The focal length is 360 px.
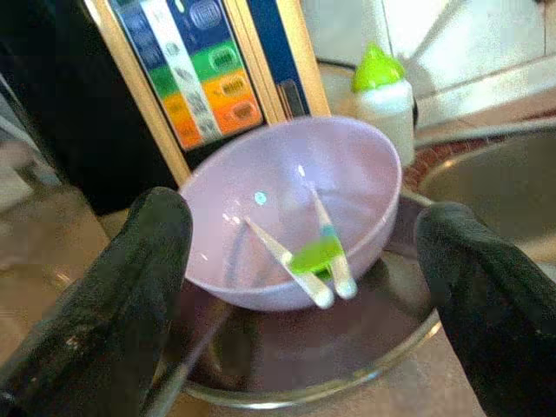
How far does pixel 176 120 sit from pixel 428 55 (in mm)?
305

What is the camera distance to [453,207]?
0.324 feet

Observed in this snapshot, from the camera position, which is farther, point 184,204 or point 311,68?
point 311,68

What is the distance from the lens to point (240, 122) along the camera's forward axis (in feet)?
0.87

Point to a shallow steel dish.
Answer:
(347,366)

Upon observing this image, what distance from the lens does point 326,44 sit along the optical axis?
1.295 ft

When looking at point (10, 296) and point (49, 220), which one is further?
point (49, 220)

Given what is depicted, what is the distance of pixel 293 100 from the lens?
260 mm

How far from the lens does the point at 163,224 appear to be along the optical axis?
0.276 feet

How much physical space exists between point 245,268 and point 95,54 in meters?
0.18

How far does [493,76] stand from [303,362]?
411mm

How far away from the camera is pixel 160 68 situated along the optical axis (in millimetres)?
248

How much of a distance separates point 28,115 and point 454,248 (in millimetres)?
311

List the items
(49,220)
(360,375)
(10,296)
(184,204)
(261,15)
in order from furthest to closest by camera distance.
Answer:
(261,15) → (49,220) → (10,296) → (360,375) → (184,204)

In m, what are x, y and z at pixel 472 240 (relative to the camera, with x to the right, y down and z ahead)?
(0.043, 0.007, 0.079)

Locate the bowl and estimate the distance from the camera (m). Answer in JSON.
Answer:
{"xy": [287, 200], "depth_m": 0.252}

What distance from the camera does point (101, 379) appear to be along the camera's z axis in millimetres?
56

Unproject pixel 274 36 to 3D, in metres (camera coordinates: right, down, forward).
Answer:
(-0.004, -0.121, 0.242)

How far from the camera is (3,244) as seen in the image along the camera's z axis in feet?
0.58
